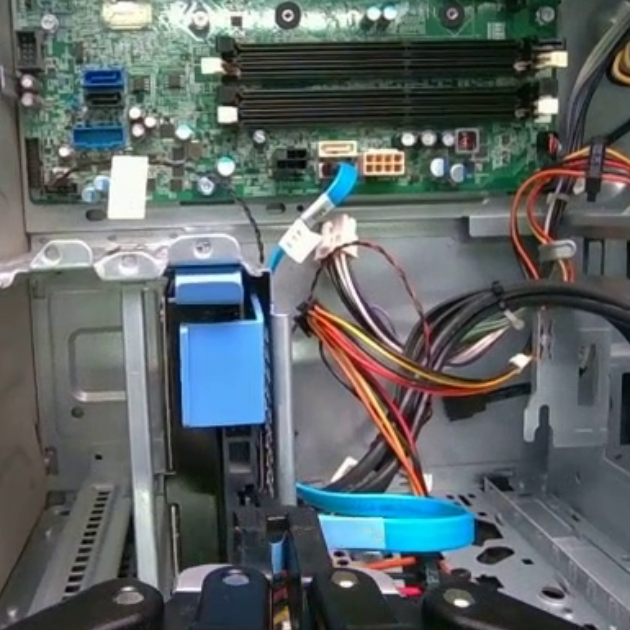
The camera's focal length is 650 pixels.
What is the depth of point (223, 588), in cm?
10.8
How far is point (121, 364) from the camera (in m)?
0.315
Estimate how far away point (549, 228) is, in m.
0.291
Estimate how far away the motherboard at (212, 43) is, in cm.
28.4
